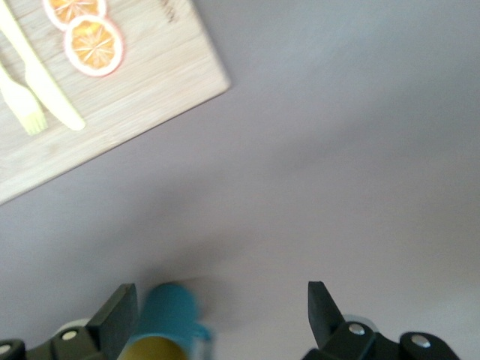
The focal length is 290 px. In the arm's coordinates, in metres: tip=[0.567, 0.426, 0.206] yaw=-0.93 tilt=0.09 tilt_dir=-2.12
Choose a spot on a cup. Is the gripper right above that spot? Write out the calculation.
Cup: at (167, 334)
Spot straight below the gripper: (225, 195)
Gap right in the image: about -0.061 m
Gap up in the image: about -0.120 m
Image right, in the arm's axes = (cos(yaw), sin(yaw)) = (cos(-0.93), sin(-0.93)) = (0.598, -0.802)
Image up, in the arm's axes = (-sin(yaw), cos(yaw)) = (0.802, 0.598)
Move = gap right * image right + gap up * image up = -0.061 * (0.598, -0.802) + (-0.120) * (0.802, 0.598) = (-0.133, -0.023) m
New position = tip + move = (0.567, 0.426) + (-0.133, -0.023) = (0.434, 0.403) m
Length of the move = sqrt((-0.133)^2 + (-0.023)^2) = 0.135 m
Lined up (within 0.02 m)? 0.135 >= 0.02, so no
